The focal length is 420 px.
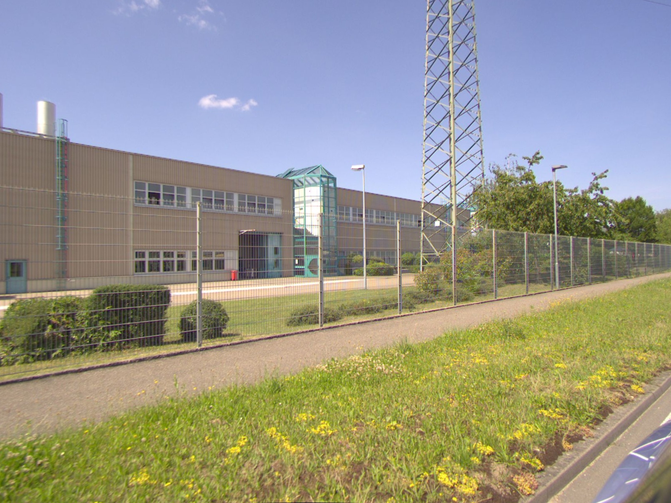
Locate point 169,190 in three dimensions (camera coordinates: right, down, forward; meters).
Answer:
(-14.07, -5.01, 34.35)

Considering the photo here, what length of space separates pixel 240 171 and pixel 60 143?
613 inches

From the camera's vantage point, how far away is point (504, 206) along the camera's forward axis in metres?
21.2

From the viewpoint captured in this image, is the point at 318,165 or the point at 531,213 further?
the point at 318,165

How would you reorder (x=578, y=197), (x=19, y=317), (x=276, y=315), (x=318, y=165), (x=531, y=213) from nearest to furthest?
(x=19, y=317)
(x=276, y=315)
(x=578, y=197)
(x=531, y=213)
(x=318, y=165)

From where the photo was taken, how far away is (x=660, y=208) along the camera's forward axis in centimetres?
7163

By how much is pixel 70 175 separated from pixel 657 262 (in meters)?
42.3

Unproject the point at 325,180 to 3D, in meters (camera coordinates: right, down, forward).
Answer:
(-1.21, -7.98, 48.43)

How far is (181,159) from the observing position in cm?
3509

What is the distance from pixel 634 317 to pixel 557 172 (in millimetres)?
10600

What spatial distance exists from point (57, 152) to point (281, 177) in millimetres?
20958

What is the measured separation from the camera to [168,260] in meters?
36.4

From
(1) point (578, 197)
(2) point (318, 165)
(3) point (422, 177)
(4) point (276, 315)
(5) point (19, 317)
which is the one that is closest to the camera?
(5) point (19, 317)

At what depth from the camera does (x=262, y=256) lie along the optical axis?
686 cm

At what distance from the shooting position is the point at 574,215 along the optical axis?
68.4 feet

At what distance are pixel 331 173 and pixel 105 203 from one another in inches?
911

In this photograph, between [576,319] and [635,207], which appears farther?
[635,207]

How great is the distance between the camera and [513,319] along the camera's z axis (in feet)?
26.8

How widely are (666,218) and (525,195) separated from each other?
2469 inches

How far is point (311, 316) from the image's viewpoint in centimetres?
1137

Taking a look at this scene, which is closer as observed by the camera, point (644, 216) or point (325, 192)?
point (325, 192)

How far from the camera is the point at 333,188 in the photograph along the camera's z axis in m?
49.9

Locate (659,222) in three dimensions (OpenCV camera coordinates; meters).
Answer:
(49.87, -4.40, 67.81)
